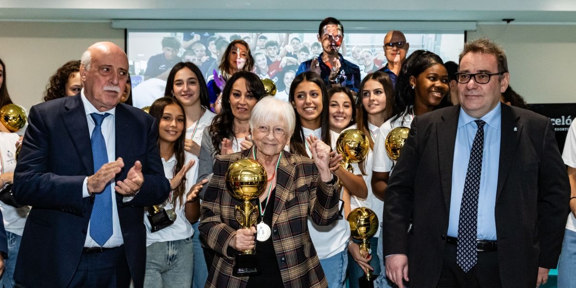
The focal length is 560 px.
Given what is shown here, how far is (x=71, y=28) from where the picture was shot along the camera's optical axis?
8.38 meters

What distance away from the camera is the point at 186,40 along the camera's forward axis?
808cm

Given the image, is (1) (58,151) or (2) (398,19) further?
(2) (398,19)

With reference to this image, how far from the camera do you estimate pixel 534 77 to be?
8.75 meters

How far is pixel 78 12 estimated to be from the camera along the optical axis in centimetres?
767

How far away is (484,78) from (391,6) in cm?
495

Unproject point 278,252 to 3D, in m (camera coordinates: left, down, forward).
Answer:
(0.05, 0.51, 2.63)

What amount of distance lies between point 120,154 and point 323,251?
4.55 ft

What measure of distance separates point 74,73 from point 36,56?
4.99m

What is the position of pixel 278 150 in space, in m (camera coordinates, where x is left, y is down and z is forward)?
(0.05, 0.03, 2.82)

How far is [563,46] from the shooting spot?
8664 mm

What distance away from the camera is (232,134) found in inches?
148

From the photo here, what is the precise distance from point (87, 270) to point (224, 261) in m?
0.63

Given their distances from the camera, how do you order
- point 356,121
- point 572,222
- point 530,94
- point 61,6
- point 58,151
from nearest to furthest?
point 58,151
point 572,222
point 356,121
point 61,6
point 530,94

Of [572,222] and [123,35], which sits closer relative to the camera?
[572,222]

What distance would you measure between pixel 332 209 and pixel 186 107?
2064 millimetres

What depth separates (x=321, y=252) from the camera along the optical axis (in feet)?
11.2

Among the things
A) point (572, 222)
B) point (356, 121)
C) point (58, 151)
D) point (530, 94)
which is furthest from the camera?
point (530, 94)

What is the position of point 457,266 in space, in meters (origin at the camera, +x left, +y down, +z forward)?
(-0.76, 0.55, 2.52)

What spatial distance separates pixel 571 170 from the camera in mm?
3373

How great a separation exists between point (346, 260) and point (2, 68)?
2.85 meters

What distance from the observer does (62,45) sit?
8414 mm
